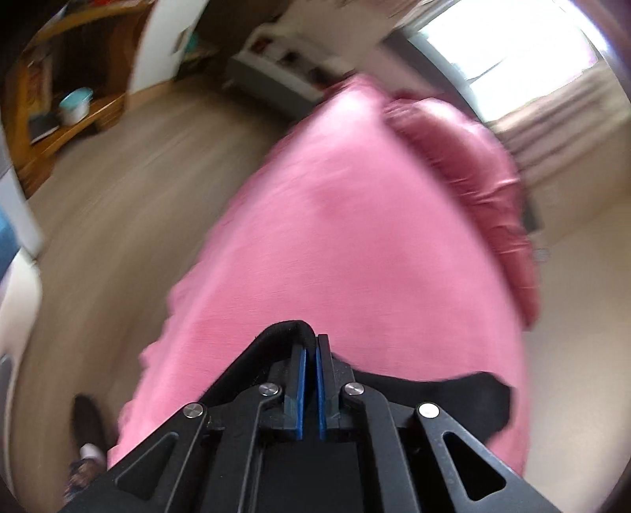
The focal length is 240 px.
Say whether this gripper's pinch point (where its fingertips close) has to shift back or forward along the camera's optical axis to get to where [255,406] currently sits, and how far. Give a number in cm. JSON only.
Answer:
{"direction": "back", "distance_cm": 6.3}

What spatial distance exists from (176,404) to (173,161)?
0.83 meters

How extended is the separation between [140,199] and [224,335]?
2.160 ft

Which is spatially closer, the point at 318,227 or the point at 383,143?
the point at 318,227

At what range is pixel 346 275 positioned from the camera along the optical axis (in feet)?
0.89

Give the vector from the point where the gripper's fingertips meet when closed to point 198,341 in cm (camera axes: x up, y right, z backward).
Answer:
(-2.0, -8.9, -4.4)

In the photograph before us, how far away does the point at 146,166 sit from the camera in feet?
2.04

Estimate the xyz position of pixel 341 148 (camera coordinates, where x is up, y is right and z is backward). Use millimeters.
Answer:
(228, 59, -400)

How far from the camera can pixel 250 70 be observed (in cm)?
87.0

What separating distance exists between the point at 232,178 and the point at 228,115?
0.43m

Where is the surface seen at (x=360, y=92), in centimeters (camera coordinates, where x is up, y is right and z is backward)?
(70.0, 19.6, -73.2)

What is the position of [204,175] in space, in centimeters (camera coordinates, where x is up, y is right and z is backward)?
(34.3, -36.8, -74.7)

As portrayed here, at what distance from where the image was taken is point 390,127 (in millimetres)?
640

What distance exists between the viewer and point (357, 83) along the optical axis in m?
0.79

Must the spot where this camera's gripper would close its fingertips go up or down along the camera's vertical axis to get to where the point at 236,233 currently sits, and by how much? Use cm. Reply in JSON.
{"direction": "up", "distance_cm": 7.7}

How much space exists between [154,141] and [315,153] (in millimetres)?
730

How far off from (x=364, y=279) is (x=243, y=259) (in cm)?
14.5

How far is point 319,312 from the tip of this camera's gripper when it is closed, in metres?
0.10

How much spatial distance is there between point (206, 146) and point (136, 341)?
742 millimetres

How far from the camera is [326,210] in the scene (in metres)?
0.30

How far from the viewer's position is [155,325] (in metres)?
0.51

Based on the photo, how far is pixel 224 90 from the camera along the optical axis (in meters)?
0.99

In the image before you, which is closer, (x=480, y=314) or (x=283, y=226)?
(x=283, y=226)

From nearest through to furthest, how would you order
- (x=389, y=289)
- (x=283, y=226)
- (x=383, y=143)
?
(x=283, y=226) → (x=389, y=289) → (x=383, y=143)

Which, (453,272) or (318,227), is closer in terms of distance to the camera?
(318,227)

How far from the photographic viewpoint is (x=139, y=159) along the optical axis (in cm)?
61.4

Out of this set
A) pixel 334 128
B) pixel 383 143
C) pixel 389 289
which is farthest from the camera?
pixel 383 143
